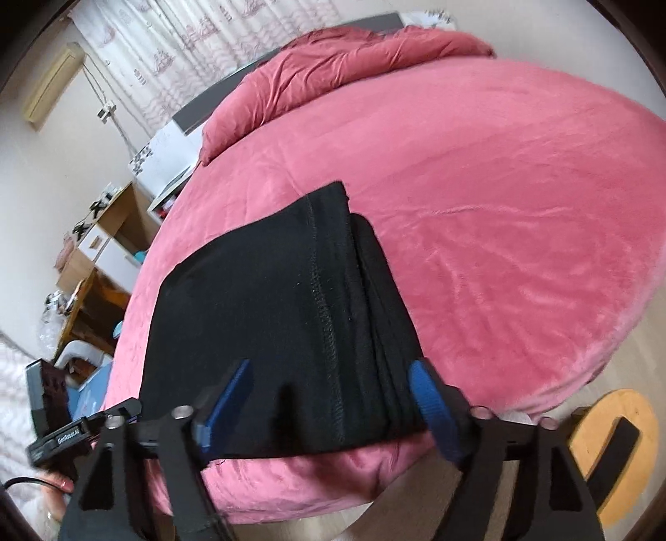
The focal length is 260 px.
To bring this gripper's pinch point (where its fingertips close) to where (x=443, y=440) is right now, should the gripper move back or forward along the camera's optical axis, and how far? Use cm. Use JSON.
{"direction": "back", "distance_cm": 6.1}

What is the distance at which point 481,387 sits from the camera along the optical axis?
0.14 m

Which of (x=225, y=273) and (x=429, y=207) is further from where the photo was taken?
(x=429, y=207)

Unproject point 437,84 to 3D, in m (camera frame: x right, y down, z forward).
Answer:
(0.285, -0.554, 0.488)

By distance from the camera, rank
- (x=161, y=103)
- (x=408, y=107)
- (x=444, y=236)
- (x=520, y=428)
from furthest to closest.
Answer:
(x=161, y=103) → (x=408, y=107) → (x=444, y=236) → (x=520, y=428)

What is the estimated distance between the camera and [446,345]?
0.545 ft

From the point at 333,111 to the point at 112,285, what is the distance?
153.8 cm

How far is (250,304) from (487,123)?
1.436ft

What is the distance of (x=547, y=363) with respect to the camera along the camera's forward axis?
123 millimetres

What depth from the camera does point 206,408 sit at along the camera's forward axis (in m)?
0.07

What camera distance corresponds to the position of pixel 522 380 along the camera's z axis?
12.7cm

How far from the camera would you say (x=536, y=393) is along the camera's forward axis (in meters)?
0.12

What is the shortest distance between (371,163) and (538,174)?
23.0cm

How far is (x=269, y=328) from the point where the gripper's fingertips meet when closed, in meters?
0.05

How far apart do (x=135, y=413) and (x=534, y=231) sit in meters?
0.42

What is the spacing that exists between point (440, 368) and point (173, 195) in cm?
199.7

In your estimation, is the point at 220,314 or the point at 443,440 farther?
the point at 220,314

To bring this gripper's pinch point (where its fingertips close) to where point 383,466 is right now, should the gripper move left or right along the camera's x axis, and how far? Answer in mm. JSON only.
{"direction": "right", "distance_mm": 34}

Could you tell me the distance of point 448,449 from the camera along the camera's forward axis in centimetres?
6.4

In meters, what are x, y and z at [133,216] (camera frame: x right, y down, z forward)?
(-1.770, -0.650, 1.728)

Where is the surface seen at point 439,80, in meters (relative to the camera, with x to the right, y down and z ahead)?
(0.311, -0.604, 0.510)

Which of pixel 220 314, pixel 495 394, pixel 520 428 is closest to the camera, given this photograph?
pixel 520 428

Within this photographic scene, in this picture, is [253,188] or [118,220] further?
[118,220]

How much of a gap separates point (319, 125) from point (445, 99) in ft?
1.04

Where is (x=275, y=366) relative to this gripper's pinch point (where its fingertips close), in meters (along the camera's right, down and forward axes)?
(-0.034, 0.008, 0.013)

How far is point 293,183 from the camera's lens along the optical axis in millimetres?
391

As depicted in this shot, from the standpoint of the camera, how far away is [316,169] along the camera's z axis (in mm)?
391
